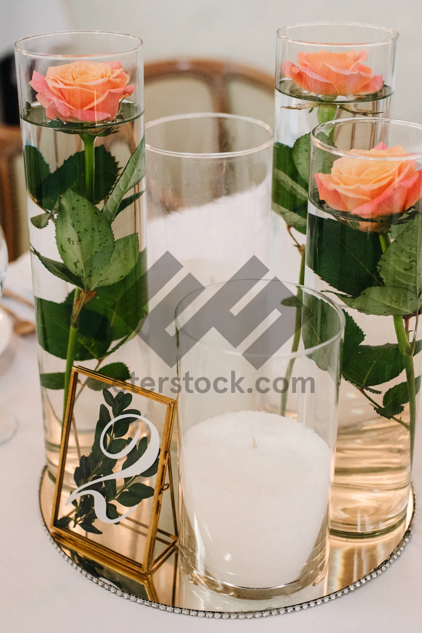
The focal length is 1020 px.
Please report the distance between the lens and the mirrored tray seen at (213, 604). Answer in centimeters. The depth is 77.0 centimeters.
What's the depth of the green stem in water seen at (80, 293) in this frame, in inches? Roughly 32.5 inches from the viewpoint.
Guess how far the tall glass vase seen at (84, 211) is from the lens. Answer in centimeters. Estimated at 79.0 centimeters.
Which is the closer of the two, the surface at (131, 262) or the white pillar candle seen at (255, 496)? The closer one is the white pillar candle seen at (255, 496).
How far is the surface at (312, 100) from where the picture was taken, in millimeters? I'd say 841 millimeters.
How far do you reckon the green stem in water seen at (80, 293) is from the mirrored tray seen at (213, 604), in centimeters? roughly 26.6 centimeters
